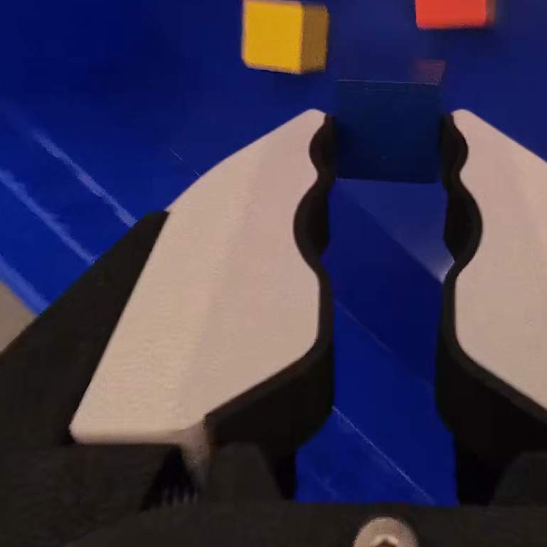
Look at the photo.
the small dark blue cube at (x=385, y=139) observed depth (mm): 128
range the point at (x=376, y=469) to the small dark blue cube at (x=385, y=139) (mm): 150
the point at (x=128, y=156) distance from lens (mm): 276
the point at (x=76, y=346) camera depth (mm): 82
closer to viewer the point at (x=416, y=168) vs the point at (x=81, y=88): point at (x=416, y=168)
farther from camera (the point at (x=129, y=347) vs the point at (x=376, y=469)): point at (x=376, y=469)
